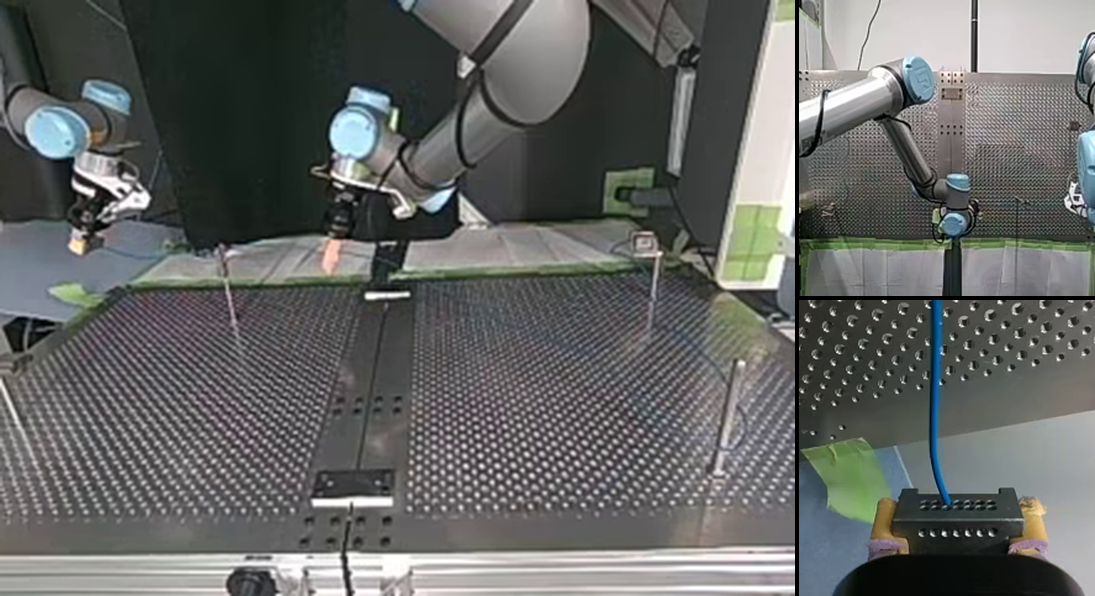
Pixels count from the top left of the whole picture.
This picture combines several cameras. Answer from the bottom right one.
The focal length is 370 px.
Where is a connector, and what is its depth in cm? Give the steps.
Pixel: (957, 516)
Edge pixels: (891, 522), (1022, 520)
Size in the image = √((1022 - 891)² + (522 - 520)²) = 131 px
Actual size ≈ 4.0 cm
Depth = focal length · actual size / size in the image = 370 · 4.0 / 131 = 11.3 cm
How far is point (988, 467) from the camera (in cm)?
43.1
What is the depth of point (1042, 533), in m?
0.118
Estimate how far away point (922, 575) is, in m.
0.079
